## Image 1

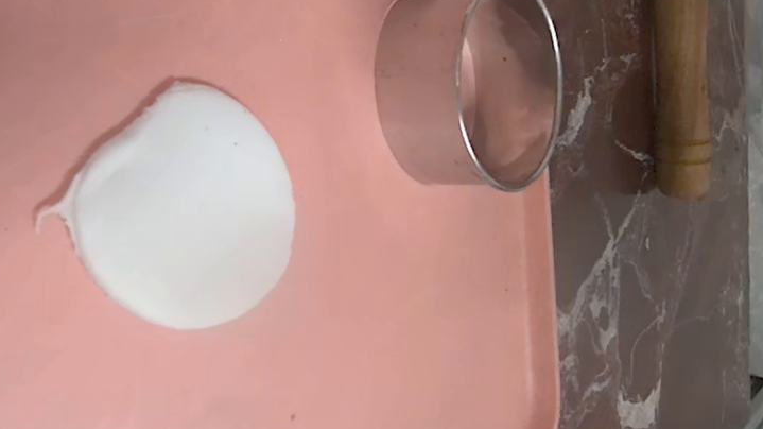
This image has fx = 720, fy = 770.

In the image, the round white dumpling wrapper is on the left.
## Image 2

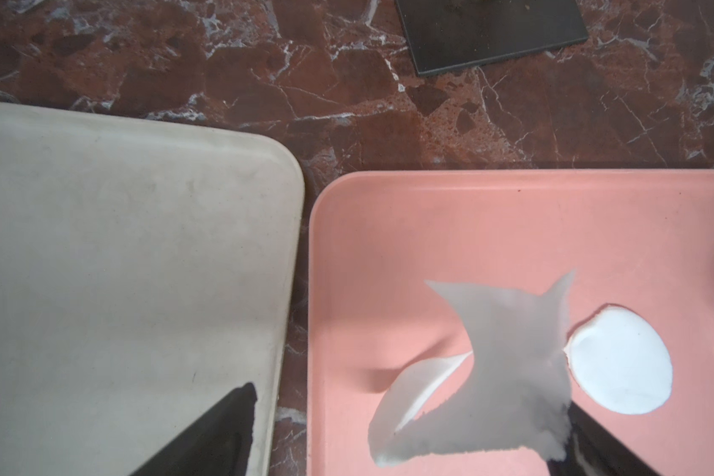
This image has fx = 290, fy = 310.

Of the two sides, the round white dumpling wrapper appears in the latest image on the right.
